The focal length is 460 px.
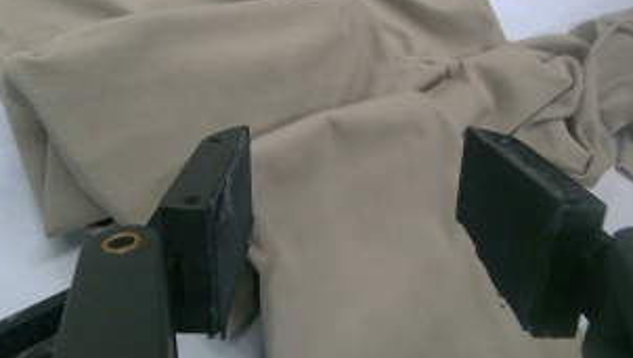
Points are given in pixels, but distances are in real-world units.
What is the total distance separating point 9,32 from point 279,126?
11.4cm

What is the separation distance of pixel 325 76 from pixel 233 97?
0.139 feet

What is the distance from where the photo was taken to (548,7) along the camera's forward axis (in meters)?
0.348

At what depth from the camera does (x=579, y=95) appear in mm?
247

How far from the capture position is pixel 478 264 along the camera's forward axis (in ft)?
0.675

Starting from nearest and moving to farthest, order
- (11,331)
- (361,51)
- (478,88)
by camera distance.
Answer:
(11,331) → (361,51) → (478,88)

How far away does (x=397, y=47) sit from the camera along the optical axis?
0.802 feet

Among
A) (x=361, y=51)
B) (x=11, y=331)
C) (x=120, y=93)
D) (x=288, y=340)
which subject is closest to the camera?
(x=11, y=331)

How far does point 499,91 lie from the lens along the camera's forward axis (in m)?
0.235

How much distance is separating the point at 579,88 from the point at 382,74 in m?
0.126

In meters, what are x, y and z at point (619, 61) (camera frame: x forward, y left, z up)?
(0.268, -0.180, 0.070)

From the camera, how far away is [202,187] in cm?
8.1

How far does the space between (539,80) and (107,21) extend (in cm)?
20.9

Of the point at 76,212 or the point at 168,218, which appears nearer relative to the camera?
the point at 168,218

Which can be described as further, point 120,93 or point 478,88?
point 478,88

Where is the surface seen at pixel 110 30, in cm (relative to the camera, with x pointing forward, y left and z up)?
(14.1, 6.6, 4.7)

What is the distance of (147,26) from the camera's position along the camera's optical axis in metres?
0.149

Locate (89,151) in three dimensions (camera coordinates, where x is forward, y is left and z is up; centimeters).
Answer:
(13.6, 6.9, 0.8)

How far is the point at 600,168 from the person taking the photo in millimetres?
248

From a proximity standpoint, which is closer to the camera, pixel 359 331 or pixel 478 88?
pixel 359 331

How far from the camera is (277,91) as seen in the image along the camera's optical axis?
0.174 meters

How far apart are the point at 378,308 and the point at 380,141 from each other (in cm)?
6.8

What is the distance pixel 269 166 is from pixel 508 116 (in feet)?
0.452
